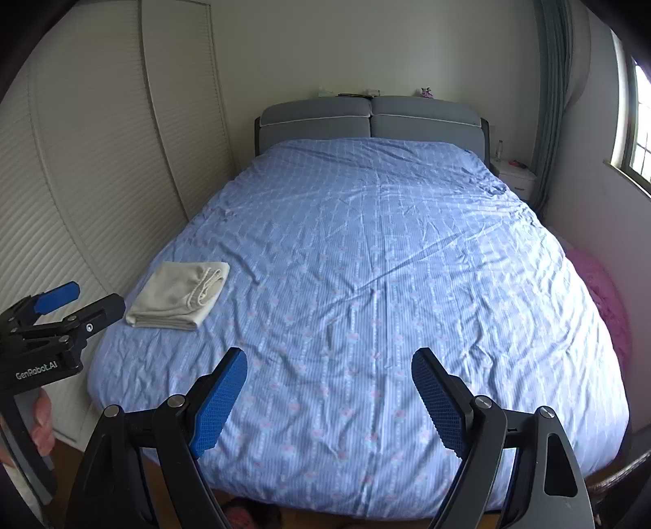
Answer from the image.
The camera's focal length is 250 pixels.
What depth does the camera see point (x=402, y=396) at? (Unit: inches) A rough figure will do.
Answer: Point (x=402, y=396) sits about 17 inches away.
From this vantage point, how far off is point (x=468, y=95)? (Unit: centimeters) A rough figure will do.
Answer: Its depth is about 141 centimeters.
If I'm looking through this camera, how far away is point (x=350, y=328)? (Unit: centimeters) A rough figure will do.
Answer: It's 55 centimeters away.
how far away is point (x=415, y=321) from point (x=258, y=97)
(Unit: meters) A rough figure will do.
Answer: 2.27 meters
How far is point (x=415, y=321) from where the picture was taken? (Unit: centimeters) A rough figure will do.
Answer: Looks like 55 centimeters.
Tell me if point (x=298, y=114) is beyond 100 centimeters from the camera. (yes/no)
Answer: Yes
